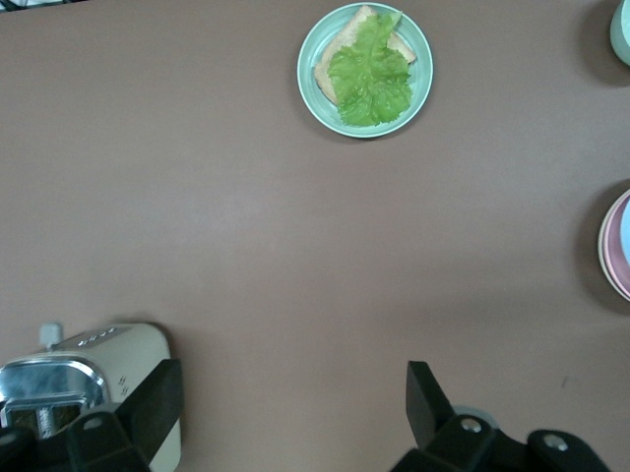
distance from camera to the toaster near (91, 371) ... 44.0 cm
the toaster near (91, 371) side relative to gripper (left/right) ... Left
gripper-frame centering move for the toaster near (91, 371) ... 25.4 cm to the left; 11.4 cm down
